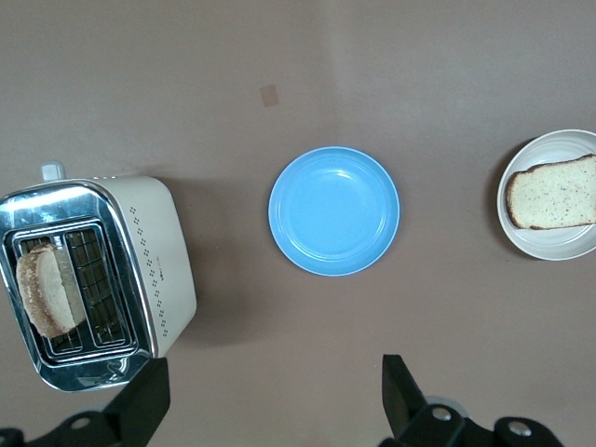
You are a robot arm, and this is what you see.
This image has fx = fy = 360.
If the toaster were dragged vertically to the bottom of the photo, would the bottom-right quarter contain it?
no

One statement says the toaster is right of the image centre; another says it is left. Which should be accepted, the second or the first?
the second

